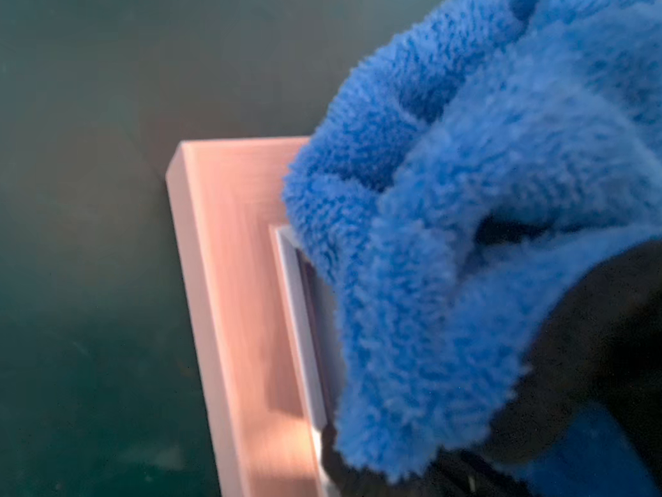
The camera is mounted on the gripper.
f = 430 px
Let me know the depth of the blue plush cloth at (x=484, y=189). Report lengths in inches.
2.4 inches.

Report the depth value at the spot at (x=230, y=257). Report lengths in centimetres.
8.3 centimetres.

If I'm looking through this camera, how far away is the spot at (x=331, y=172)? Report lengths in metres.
0.077 metres.

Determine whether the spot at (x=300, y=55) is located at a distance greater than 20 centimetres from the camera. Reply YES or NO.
NO.

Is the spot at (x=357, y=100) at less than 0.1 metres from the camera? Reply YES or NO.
YES.

